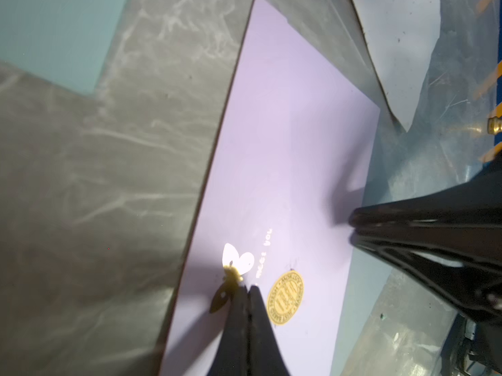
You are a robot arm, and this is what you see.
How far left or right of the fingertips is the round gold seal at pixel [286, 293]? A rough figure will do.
2 centimeters right

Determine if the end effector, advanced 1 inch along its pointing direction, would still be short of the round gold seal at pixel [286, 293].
No

